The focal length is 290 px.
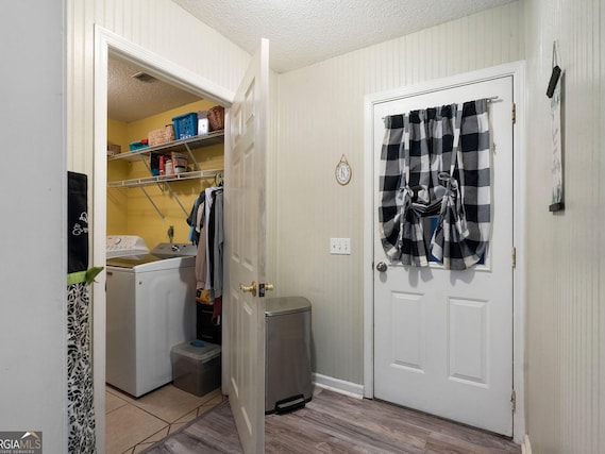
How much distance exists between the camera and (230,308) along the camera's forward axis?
215 centimetres

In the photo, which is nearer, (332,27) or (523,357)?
(523,357)

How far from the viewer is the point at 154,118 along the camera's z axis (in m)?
3.70

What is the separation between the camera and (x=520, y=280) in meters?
1.64

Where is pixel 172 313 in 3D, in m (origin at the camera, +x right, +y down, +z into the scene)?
(-1.08, 0.72, 2.49)

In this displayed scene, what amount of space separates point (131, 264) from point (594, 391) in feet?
8.67

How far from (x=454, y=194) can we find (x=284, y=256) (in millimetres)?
1442

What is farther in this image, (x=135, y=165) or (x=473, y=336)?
(x=135, y=165)

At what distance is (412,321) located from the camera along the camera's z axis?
197 cm

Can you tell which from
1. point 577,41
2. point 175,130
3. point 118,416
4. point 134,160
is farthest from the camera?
point 134,160

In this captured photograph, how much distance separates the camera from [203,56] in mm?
1979

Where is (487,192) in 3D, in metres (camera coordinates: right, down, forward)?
(1.13, -0.21, 1.72)

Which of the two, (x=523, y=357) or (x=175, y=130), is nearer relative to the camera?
(x=523, y=357)

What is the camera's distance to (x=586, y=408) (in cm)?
60

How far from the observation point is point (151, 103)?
3.35m

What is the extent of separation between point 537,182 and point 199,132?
8.42 ft

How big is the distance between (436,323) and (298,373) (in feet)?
3.36

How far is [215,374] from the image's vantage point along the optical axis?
2365 mm

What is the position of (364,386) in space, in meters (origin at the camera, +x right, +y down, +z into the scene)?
(0.46, 1.18, 2.13)

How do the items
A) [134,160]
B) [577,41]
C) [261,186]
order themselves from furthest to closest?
[134,160], [261,186], [577,41]

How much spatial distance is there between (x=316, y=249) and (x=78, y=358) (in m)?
1.61

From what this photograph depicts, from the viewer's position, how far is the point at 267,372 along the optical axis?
2.01 m

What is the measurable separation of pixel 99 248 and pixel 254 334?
0.88m
